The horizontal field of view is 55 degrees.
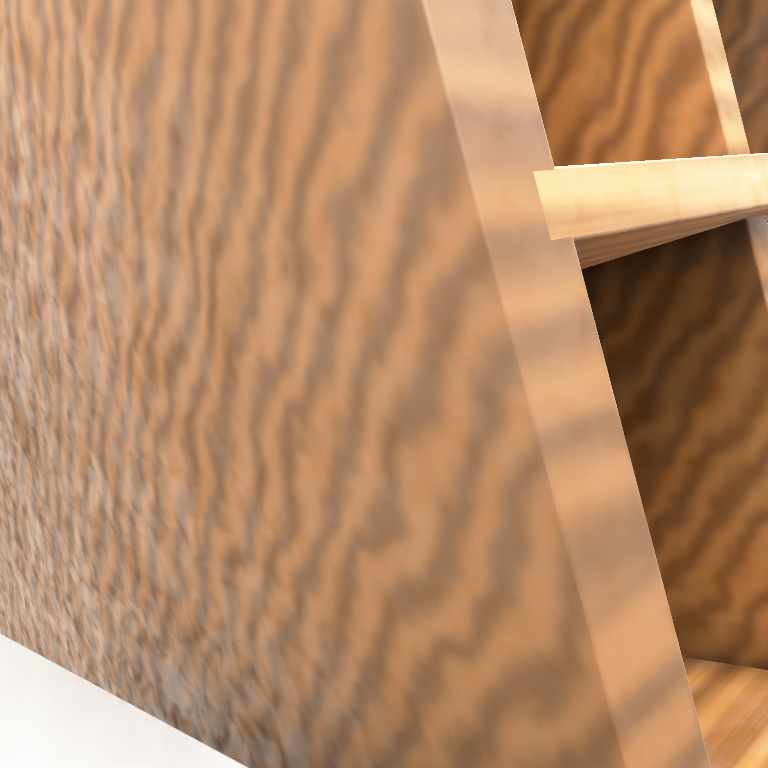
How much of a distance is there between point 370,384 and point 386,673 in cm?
17.3

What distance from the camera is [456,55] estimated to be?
11.74 inches

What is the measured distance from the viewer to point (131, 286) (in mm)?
554

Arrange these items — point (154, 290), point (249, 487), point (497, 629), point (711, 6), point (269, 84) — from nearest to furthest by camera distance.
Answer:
point (497, 629)
point (269, 84)
point (249, 487)
point (154, 290)
point (711, 6)

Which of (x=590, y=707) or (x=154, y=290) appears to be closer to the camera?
(x=590, y=707)

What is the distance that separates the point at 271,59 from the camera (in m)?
0.37

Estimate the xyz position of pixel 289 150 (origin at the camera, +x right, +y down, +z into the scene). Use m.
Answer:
(-0.048, -0.120, 0.375)

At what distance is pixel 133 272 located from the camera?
1.789 ft

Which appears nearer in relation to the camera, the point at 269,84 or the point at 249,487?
the point at 269,84

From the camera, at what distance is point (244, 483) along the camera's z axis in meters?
0.49

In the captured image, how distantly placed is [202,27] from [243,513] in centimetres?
30.4

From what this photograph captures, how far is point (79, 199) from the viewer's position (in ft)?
1.93

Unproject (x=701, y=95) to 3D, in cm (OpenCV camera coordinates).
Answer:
(24.9, -22.6, 57.4)

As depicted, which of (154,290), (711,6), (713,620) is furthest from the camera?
(713,620)

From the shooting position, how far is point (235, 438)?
488mm

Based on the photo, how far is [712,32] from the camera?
1.901ft

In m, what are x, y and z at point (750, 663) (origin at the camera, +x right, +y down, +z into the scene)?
(0.328, 0.250, 0.654)

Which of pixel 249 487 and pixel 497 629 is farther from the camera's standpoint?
pixel 249 487

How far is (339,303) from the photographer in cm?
37.3

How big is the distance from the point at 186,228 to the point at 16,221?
1.119 feet

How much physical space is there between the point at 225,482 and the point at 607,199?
0.31m

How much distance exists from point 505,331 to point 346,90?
13.6cm

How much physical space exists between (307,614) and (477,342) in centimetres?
24.8
